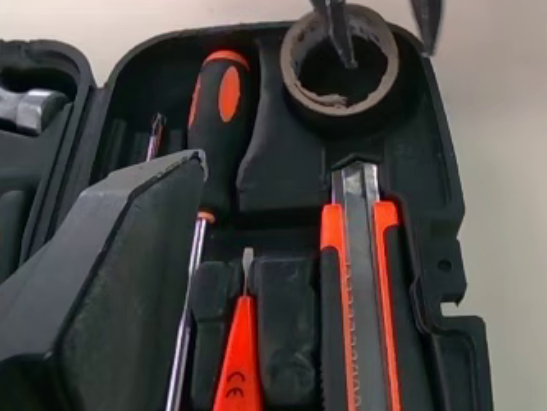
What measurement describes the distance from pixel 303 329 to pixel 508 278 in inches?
3.16

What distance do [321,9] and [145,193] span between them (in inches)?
7.91

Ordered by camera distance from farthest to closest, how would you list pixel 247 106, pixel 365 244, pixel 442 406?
pixel 247 106 → pixel 365 244 → pixel 442 406

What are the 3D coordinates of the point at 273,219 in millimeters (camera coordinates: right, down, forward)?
(1, 5, 250)

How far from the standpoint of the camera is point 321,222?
24.9 centimetres

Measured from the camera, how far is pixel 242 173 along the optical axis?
0.832 feet

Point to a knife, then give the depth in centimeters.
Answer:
(357, 319), 21.4 centimeters

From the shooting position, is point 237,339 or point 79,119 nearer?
point 237,339

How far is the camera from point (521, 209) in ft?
0.821

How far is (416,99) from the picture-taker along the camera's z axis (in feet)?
0.857

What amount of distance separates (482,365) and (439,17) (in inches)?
5.62

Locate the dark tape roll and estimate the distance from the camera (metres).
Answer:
[337,64], 0.280 metres

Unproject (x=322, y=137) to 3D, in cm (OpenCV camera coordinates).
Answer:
(2.0, -2.7, 26.1)

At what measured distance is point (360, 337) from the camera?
21.1 centimetres

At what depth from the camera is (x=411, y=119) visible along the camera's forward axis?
0.256 m

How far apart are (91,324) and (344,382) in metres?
0.148

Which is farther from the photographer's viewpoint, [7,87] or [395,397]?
[7,87]

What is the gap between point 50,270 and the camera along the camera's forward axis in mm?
71

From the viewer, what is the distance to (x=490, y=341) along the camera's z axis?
0.227 metres
